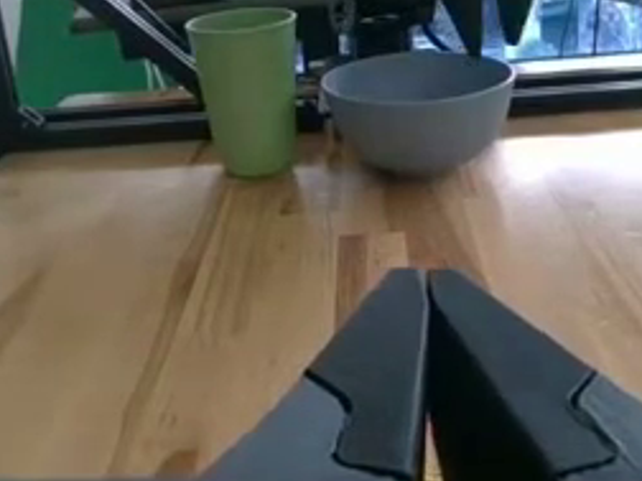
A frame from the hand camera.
From the lens, the bowl located at (408, 143) is about 0.609 m away.
The green cup located at (245, 34) lies at a distance from the bowl located at (408, 143) of about 0.146 m.
Width-wise, the green cup comes in at 0.069 m.
Measured end to end, the green cup is approximately 0.141 m.
The distance between the lens and the green cup is 0.616 m.
